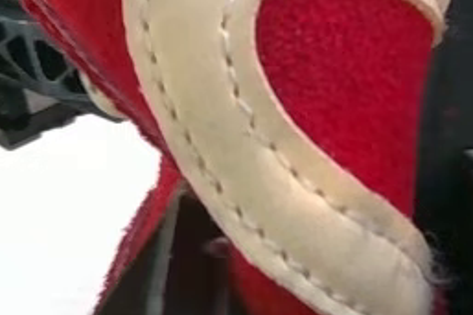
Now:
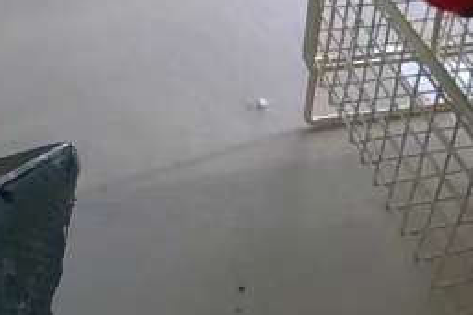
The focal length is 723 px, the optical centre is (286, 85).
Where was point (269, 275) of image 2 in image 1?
out of view
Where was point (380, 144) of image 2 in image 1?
hidden
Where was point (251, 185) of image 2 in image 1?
out of view
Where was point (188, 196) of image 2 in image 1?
out of view
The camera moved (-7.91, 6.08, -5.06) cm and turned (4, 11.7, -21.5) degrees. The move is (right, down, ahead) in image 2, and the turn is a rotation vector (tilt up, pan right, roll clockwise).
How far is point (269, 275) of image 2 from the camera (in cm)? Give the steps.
In image 1: out of view, so can't triangulate
Depth: about 27.6 cm
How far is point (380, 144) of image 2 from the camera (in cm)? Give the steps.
In image 1: hidden, so can't triangulate
Depth: about 33.4 cm
